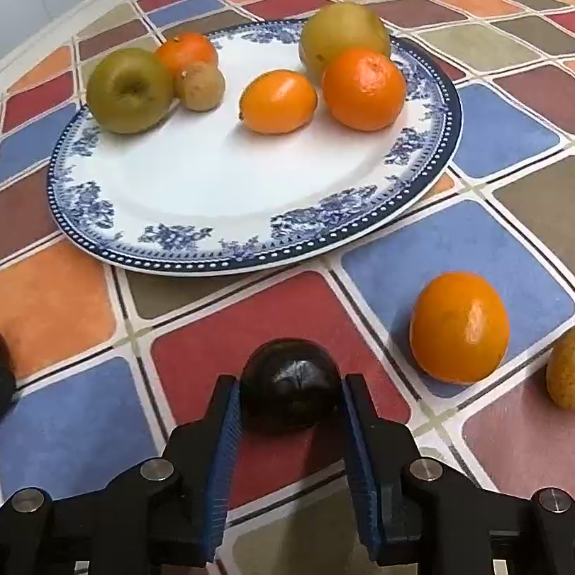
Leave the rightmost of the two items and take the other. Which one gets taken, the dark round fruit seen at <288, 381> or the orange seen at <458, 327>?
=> The dark round fruit.
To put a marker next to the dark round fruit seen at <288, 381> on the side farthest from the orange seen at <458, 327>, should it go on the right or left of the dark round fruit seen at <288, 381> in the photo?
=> Left.
